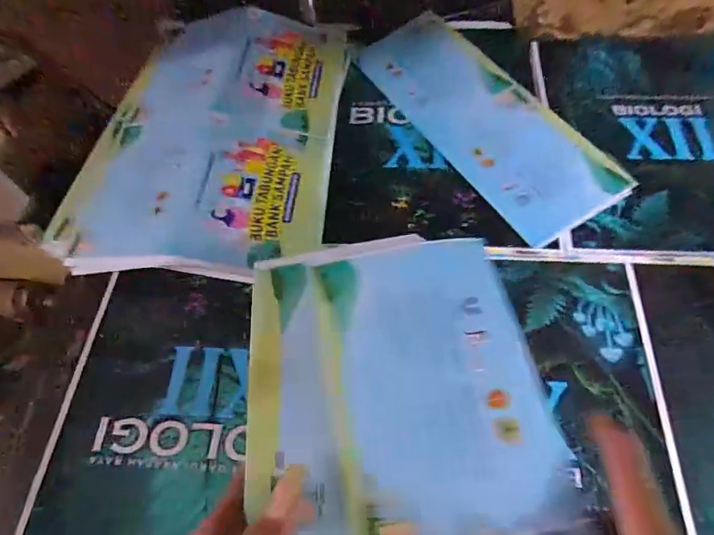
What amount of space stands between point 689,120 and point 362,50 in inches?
13.32

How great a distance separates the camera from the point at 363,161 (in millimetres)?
460

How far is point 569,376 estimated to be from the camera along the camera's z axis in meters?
0.34

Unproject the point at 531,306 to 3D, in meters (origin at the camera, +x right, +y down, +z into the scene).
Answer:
(0.139, 0.031, 0.371)

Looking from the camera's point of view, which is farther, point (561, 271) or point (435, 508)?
point (561, 271)

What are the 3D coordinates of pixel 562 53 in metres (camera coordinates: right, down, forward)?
(0.217, -0.226, 0.497)

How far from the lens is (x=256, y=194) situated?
40.8cm

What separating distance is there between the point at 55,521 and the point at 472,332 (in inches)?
12.12

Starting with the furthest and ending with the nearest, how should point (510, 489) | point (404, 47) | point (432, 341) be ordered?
point (404, 47) → point (432, 341) → point (510, 489)

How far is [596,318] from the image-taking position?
364 millimetres

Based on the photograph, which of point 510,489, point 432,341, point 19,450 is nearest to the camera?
point 510,489

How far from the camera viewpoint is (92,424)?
13.49 inches

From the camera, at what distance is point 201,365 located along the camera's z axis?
36.5cm

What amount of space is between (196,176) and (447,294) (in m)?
0.26

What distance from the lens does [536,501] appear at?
0.20 m

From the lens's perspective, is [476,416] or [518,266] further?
[518,266]

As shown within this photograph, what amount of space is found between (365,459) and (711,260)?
1.128 feet

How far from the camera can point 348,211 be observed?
425mm

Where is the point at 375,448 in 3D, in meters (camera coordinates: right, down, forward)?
(0.009, 0.089, 0.228)

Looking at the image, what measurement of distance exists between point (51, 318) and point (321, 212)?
0.24 meters

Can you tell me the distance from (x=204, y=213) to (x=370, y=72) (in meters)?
0.25

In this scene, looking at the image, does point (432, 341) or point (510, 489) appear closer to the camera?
point (510, 489)

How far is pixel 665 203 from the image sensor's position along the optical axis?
1.366 ft
